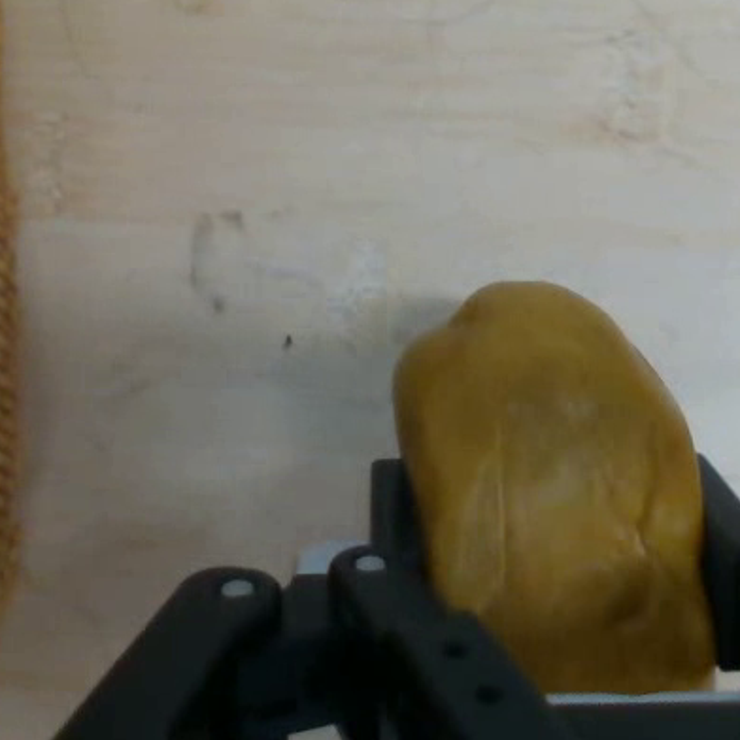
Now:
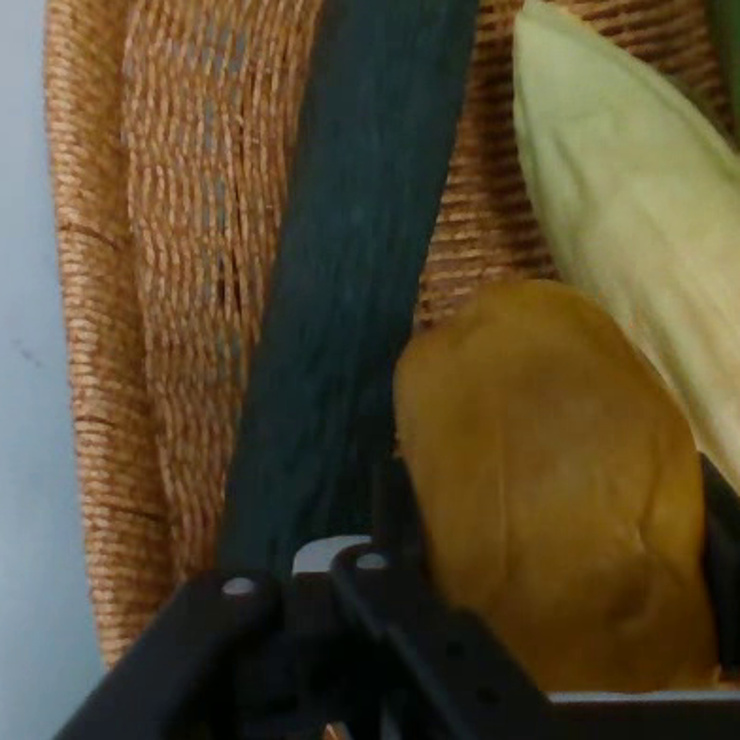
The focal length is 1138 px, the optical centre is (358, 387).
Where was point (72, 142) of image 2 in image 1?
out of view
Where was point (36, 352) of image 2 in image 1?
out of view
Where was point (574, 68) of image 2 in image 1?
out of view
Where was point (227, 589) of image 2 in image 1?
on the gripper
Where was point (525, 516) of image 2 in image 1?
moved
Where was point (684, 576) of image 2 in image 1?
moved
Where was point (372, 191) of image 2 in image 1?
out of view
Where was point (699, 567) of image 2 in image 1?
moved
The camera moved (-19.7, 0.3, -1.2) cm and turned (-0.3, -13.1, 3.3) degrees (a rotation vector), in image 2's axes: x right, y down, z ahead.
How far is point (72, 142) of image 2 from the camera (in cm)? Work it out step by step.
In image 1: out of view, so can't triangulate
Depth by eye: about 29.9 cm
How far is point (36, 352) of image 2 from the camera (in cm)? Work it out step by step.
In image 1: out of view, so can't triangulate
Depth by eye: about 33.9 cm
